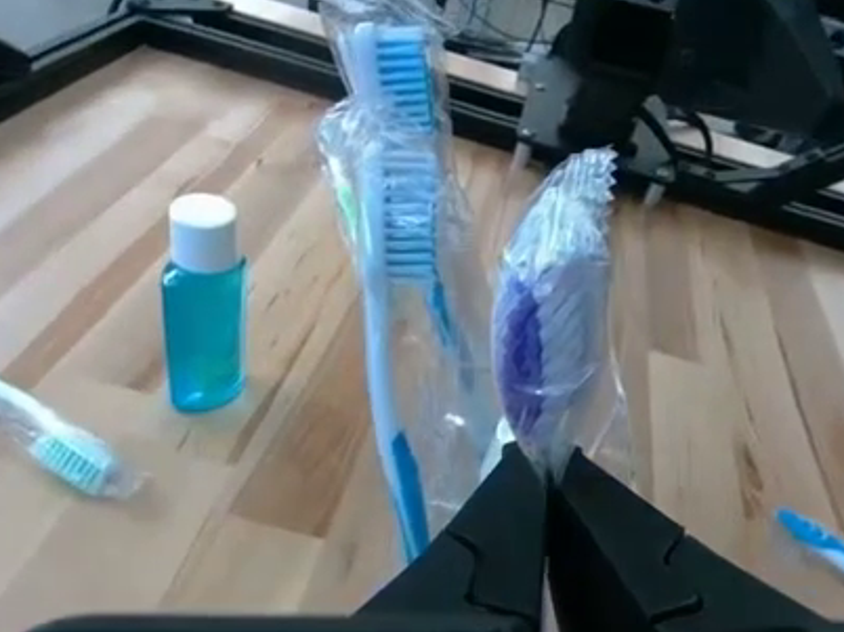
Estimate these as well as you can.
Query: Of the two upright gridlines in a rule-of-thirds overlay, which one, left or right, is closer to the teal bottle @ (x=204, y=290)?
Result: left
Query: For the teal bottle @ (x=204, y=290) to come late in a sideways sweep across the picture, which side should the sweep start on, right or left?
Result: right
